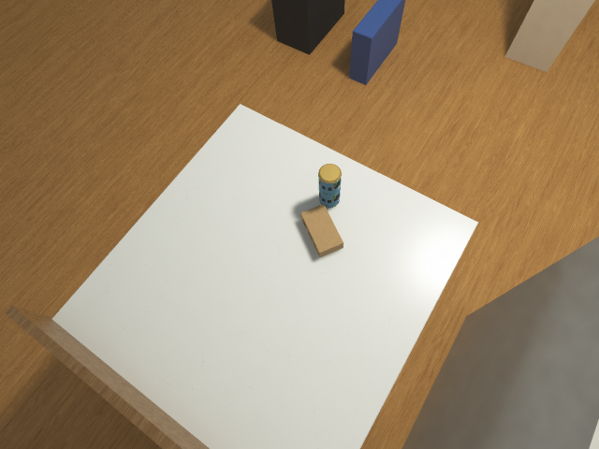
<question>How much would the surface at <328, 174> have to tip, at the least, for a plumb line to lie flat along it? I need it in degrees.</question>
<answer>90 deg.</answer>
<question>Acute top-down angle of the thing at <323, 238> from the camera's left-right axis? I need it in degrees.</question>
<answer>67 deg.</answer>
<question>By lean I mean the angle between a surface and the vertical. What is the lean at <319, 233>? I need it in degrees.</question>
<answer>90 deg.</answer>
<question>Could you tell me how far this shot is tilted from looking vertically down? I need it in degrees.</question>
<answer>25 deg.</answer>
